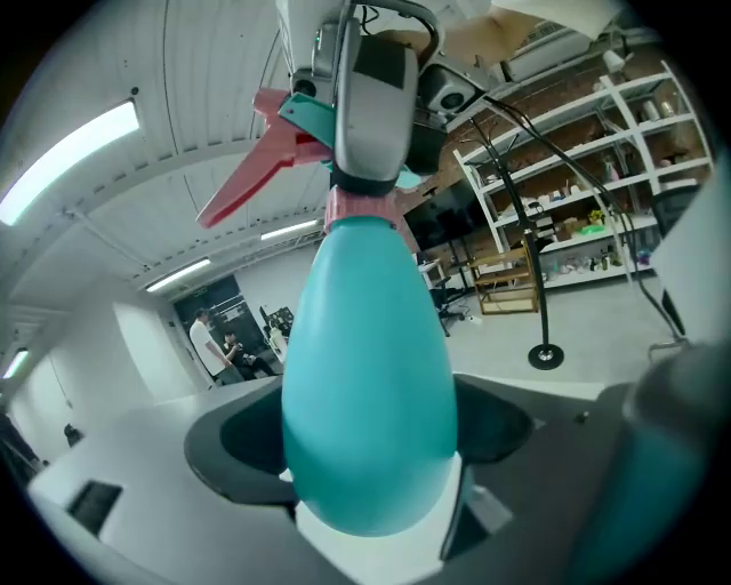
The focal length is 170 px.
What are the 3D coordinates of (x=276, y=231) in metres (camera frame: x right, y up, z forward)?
(-1.740, 1.221, 3.131)

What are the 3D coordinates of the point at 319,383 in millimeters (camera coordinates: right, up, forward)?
(-17, -35, 61)

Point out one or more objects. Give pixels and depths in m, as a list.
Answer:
- teal egg-shaped plastic spray bottle (366, 390): 0.056 m

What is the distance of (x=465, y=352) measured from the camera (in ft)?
5.388

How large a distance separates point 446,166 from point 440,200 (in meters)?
0.731

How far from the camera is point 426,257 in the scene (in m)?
3.291

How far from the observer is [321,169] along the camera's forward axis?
257.1 centimetres

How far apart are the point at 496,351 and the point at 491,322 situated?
53.3 cm

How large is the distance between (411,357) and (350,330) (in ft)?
0.085

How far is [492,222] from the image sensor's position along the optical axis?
5.659ft

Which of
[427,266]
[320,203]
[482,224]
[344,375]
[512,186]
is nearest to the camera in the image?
[344,375]

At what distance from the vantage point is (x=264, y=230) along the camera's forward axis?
331.0cm

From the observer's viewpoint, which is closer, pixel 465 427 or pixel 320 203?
pixel 465 427

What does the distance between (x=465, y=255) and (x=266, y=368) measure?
421.8cm

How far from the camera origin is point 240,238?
119.00 inches

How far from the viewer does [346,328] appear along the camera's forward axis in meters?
0.066

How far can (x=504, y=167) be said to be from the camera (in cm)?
70.9

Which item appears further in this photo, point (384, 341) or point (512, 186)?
point (512, 186)
